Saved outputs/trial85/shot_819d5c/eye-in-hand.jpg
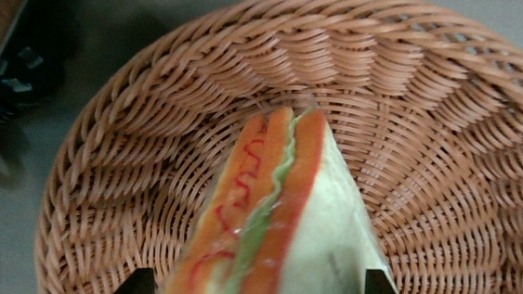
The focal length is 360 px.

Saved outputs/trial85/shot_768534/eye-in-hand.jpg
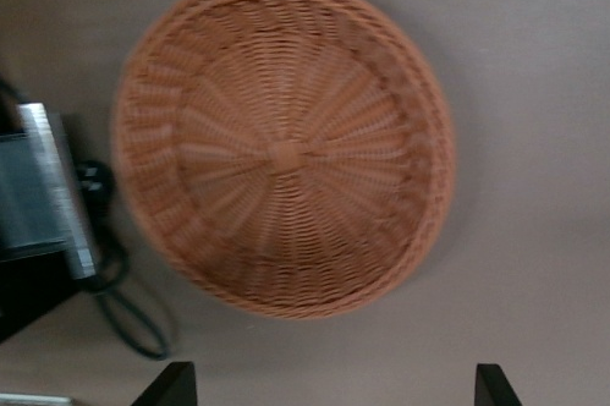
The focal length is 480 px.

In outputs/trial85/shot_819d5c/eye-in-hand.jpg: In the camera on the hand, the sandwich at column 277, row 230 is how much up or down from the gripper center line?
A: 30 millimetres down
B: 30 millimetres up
B

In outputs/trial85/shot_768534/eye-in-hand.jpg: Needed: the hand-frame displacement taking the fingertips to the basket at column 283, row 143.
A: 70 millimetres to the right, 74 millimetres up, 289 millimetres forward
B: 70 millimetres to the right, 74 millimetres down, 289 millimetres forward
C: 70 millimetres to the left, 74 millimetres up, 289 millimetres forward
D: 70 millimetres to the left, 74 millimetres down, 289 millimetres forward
C

